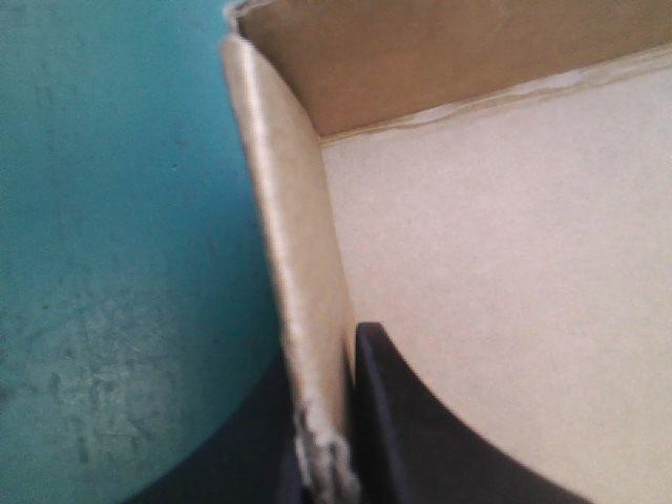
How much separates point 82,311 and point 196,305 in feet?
0.13

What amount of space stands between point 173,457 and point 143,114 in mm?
120

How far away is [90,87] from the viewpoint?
0.18 m

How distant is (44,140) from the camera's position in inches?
7.13

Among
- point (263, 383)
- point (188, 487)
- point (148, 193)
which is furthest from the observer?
point (148, 193)

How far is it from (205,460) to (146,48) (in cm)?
15.2

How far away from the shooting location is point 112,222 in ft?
0.59

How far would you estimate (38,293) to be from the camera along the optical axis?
7.18 inches

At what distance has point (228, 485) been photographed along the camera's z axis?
0.202 feet

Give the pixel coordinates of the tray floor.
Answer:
(504, 273)

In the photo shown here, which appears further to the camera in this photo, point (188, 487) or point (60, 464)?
point (60, 464)

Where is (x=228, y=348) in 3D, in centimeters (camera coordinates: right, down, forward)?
(-3.6, 4.3, 18.2)

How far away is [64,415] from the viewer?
0.18 m

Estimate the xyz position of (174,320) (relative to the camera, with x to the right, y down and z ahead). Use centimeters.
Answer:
(-5.5, 3.3, 18.2)

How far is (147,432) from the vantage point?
18.3 cm

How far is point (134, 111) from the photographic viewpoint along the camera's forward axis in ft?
0.59

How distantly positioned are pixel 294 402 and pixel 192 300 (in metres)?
0.11
